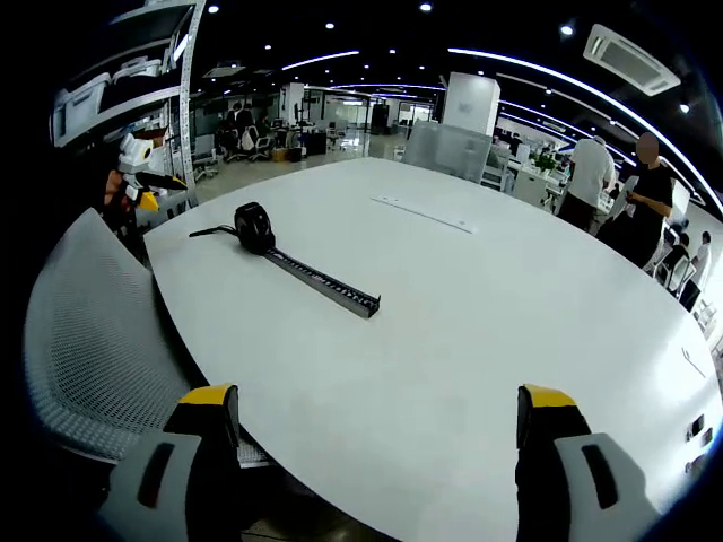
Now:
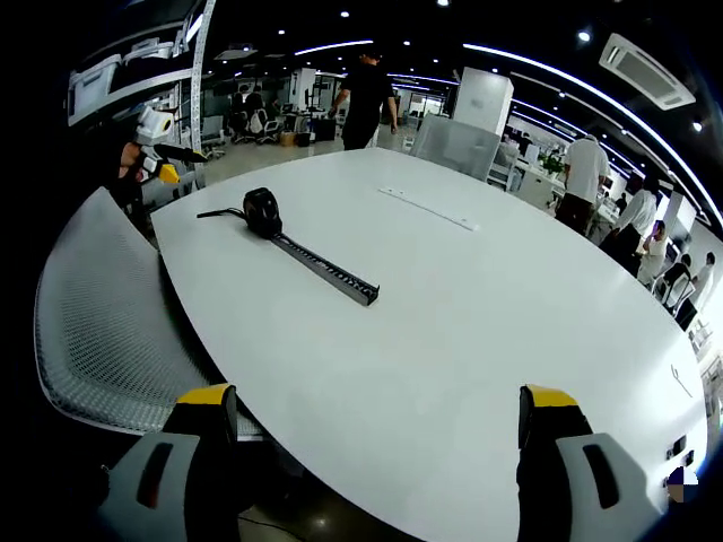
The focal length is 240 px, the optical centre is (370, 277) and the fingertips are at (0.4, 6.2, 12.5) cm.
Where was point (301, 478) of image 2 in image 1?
[309, 497]
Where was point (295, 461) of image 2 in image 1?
[297, 481]
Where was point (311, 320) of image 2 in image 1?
[309, 336]
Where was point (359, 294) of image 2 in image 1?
[359, 306]
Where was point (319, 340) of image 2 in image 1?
[319, 356]
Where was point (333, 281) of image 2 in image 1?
[331, 295]
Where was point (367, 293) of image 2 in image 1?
[368, 304]
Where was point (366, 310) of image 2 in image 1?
[366, 323]
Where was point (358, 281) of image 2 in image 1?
[357, 293]
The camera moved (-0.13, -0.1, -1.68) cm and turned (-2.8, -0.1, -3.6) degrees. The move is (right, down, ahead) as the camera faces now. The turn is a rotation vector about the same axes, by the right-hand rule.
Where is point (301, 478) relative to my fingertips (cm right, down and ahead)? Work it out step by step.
Same point in image 1: (309, 497)
Lens distortion: too large to triangulate
Depth by eye ≈ 17.3 cm
Right of the camera ≈ -7.1 cm
Down from the camera ≈ 20.5 cm
From the fingertips = (right, down, depth) − fingertips = (-7.1, 20.5, 17.3) − (0.4, 6.2, 12.5) = (-7.5, 14.3, 4.8) cm
If I closed now, would that point be between the fingertips? no
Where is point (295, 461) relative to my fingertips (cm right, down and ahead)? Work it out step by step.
Same point in image 1: (297, 481)
Lens distortion: too large to triangulate
Depth by eye ≈ 17.9 cm
Right of the camera ≈ -7.5 cm
Down from the camera ≈ 18.3 cm
From the fingertips = (right, down, depth) − fingertips = (-7.5, 18.3, 17.9) − (0.4, 6.2, 12.5) = (-7.9, 12.1, 5.4) cm
If I closed now, would that point be between the fingertips? no
